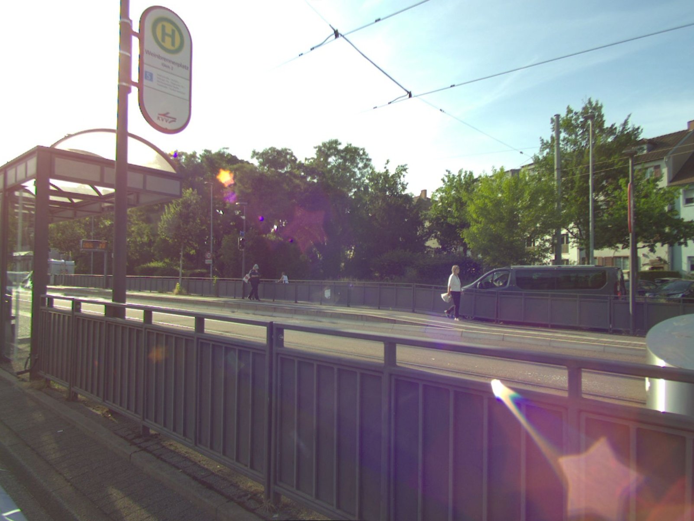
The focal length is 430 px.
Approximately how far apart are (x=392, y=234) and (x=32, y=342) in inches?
1116

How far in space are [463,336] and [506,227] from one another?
49.1 ft

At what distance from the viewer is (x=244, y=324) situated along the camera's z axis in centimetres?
1316

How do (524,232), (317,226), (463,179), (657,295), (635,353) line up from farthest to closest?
(463,179) > (317,226) > (524,232) > (657,295) > (635,353)

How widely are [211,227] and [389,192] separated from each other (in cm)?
1799

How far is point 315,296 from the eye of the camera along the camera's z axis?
1791 centimetres

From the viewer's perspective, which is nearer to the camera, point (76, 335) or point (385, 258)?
point (76, 335)

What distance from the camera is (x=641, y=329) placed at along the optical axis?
11207mm

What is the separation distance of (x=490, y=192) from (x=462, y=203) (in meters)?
7.67

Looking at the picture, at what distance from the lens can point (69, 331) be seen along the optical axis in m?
8.33

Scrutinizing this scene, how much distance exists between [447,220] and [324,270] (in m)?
10.5

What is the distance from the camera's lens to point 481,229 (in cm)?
2873

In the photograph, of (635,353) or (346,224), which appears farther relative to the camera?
(346,224)

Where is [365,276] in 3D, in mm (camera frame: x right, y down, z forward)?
(1386, 1184, 33011)

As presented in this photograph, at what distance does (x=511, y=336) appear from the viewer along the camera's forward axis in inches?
404

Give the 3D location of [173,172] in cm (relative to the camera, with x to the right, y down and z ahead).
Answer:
(-245, -121, 594)

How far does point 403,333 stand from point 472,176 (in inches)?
978

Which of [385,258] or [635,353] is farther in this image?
[385,258]

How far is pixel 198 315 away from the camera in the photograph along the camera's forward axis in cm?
1546

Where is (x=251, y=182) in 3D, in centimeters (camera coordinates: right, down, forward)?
(-686, -540, 3045)

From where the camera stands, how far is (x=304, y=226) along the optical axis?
104 ft

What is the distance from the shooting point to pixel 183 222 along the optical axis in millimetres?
22870

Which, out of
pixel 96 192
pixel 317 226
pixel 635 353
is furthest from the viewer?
pixel 317 226
